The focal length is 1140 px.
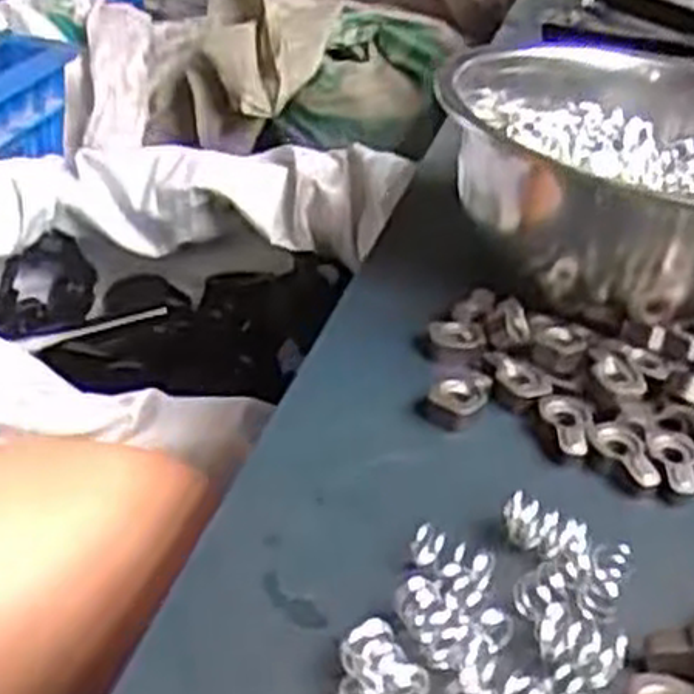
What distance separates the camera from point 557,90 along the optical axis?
0.520m

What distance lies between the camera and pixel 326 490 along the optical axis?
0.335 metres

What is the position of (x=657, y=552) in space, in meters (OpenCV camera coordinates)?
(0.091, 0.060, 0.331)

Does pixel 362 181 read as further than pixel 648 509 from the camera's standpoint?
Yes

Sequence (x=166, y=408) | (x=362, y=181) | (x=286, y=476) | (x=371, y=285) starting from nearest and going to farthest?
(x=286, y=476) → (x=371, y=285) → (x=166, y=408) → (x=362, y=181)

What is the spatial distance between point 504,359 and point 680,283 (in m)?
0.075

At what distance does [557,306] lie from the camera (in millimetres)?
429

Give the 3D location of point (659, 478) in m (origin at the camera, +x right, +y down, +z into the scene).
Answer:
(0.097, 0.041, 0.352)

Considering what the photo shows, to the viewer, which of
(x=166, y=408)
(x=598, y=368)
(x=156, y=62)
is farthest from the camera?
(x=156, y=62)

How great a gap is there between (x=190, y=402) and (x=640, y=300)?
208 mm

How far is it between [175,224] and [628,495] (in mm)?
491

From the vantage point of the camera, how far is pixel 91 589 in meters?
0.375

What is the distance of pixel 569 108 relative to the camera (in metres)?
0.519

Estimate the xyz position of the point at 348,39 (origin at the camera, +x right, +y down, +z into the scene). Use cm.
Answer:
(0.3, -37.5, 139.8)

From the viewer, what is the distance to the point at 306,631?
0.288m

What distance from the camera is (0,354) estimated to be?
1.720 ft

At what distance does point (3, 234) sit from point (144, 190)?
9.4cm

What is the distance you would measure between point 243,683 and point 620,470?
146mm

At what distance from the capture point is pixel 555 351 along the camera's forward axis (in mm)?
395

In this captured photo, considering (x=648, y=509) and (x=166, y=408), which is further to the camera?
(x=166, y=408)

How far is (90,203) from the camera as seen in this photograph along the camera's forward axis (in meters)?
0.766

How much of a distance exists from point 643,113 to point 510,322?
15.9cm
